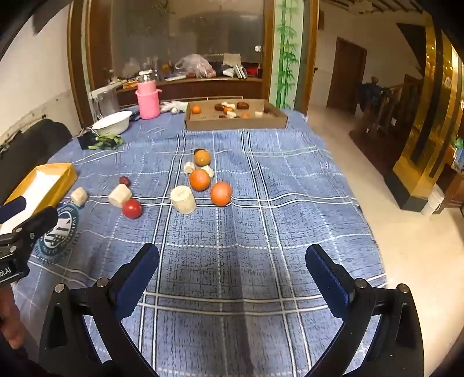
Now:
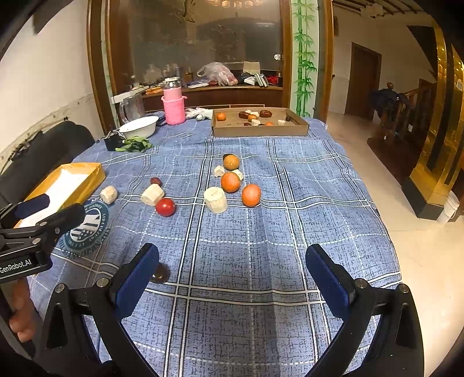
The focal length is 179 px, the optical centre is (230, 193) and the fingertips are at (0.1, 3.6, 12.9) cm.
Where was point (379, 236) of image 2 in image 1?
[362, 236]
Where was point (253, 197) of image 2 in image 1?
[222, 196]
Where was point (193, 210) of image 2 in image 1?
[160, 211]
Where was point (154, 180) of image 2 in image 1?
[122, 179]
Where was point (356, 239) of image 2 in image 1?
[336, 240]
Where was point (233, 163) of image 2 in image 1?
[204, 158]
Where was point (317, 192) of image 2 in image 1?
[294, 188]
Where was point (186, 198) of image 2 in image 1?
[154, 198]
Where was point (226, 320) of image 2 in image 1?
[196, 331]
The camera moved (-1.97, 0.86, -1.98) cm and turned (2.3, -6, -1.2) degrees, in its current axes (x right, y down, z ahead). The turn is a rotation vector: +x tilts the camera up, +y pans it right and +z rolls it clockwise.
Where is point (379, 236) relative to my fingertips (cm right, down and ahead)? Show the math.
Same point in image 1: (362, 236)
Lens distortion: too large to triangulate
Depth ≈ 19.8 cm
Right of the camera ≈ 22.9 cm
Down from the camera ≈ 6.6 cm
From the fingertips = (right, down, depth) − fingertips = (22.9, 6.6, 19.8) − (0.1, 3.6, 12.9) = (22.8, 3.0, 6.9) cm
Between the fingers? no
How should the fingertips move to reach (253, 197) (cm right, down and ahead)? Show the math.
Same point in image 1: (222, 196)
Lens distortion: small
Without the rotation = (222, 196) rotated by (-2.3, 6, 1.2) degrees = (241, 203)
Parallax in x = 241 − 253 = -12 px
Pixels from centre = 241 − 230 = 11 px
Depth = (focal length × move right − pixels from centre × move ahead) ÷ parallax = (179 × (-1.97) − 11 × (-1.98)) ÷ (-12) = (-352.63 − (-21.78)) ÷ (-12) = -330.85 ÷ (-12) = 27.6 cm
Right of the camera = (x − centre x) × depth ÷ focal length = (253 − 230) × 27.6 ÷ 179 = 3.5 cm
Down from the camera = (y − centre y) × depth ÷ focal length = (197 − 193) × 27.6 ÷ 179 = 0.6 cm
From the fingertips = (right, down, depth) − fingertips = (3.5, 0.6, 27.6) − (0.1, 3.6, 12.9) = (3.4, -3.0, 14.7) cm
Between the fingers? no
